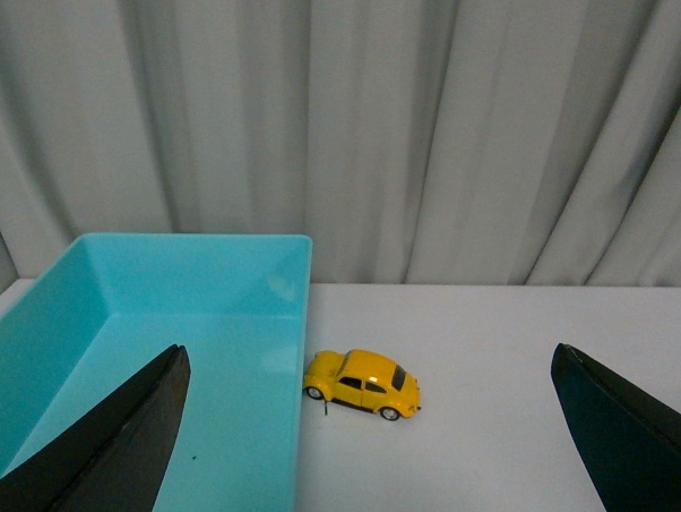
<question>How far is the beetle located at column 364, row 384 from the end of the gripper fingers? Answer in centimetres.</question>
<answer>Around 30.4 cm to the beetle located at column 364, row 384.</answer>
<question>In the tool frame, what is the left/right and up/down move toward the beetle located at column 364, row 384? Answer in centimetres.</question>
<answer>It's 2.9 cm right and 22.4 cm down in the gripper's frame.</answer>
